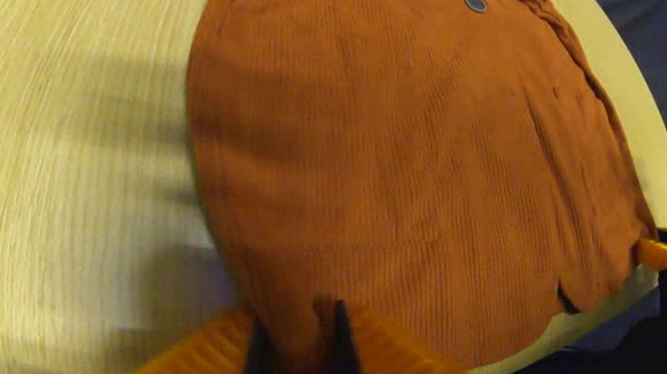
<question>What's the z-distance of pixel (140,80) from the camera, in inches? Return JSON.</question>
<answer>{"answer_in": 6}</answer>
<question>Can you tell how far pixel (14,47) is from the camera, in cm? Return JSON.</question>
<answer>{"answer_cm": 12}</answer>
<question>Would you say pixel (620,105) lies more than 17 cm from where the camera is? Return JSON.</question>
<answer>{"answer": true}</answer>
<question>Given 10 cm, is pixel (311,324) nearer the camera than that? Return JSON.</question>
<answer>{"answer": false}</answer>
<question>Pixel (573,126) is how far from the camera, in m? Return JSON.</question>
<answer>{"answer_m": 0.27}</answer>
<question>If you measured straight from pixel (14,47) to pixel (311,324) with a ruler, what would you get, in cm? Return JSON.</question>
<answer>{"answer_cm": 20}</answer>
